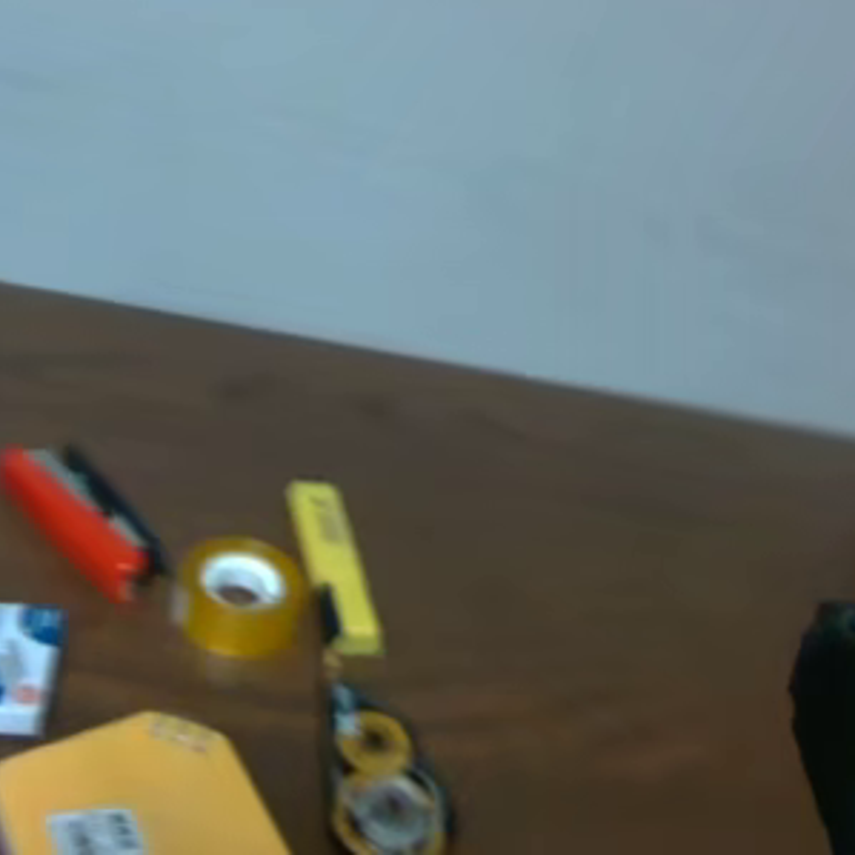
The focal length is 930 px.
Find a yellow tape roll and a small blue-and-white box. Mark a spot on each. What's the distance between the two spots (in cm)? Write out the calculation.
Yellow tape roll: at (238, 573), depth ≈ 41.9 cm
Small blue-and-white box: at (15, 644), depth ≈ 35.2 cm
Difference across the image ≈ 7.9 cm
Depth difference = 41.9 − 35.2 = 6.7 cm
Distance = √(difference across the image² + depth difference²) = √(7.9² + 6.7²) = 10.4 cm
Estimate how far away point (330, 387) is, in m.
0.62
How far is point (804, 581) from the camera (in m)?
0.55
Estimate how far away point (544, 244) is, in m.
0.66
